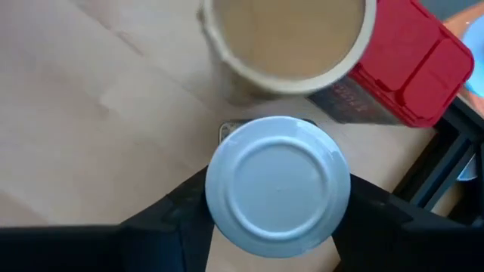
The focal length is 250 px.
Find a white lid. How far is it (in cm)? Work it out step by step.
Pixel: (277, 183)
Edges: (206, 187), (349, 187)
Size in pixels = 349 - 206 = 143 px
Physical size ≈ 4.6 cm
Depth = focal length × physical size / size in pixels = 250 × 4.6 / 143 = 8.0 cm
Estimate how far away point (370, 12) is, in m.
0.08
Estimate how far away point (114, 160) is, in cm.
18.7
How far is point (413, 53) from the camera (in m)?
0.12
